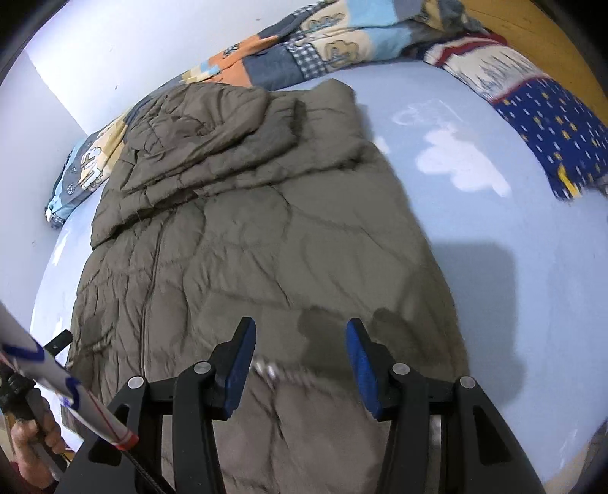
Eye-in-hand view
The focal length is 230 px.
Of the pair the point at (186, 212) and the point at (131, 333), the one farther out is the point at (186, 212).
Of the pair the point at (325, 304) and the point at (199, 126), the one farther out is the point at (199, 126).
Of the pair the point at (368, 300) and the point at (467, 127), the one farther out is the point at (467, 127).
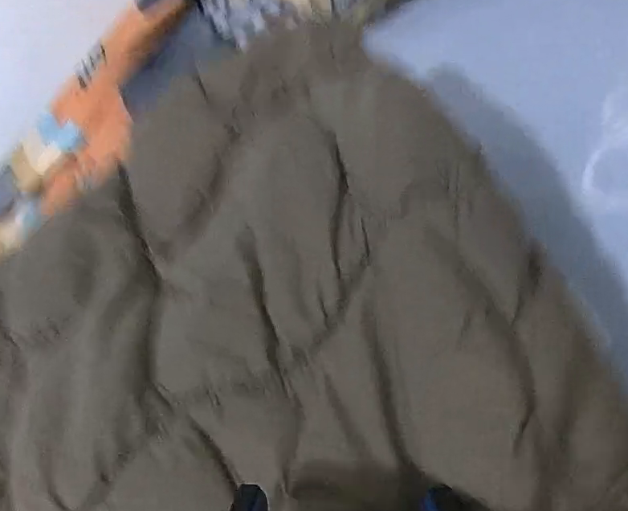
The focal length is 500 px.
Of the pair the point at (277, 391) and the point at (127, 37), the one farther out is the point at (127, 37).
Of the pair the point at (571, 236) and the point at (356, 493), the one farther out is the point at (571, 236).
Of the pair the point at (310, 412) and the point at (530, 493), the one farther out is the point at (310, 412).
